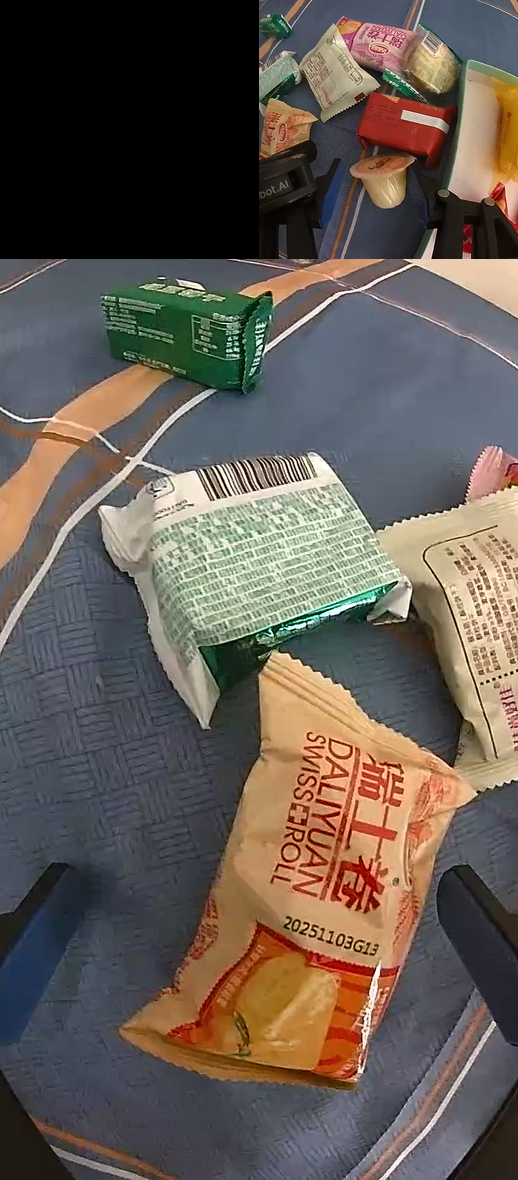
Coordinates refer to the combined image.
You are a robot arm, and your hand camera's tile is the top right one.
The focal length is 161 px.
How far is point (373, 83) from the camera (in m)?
0.138
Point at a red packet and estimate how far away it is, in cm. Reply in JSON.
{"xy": [404, 124], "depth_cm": 12.3}
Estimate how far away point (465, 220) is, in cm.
6.2
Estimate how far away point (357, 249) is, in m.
0.117
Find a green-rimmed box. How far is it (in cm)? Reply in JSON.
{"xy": [461, 118], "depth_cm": 11.0}
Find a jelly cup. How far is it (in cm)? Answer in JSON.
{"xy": [383, 178], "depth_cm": 9.9}
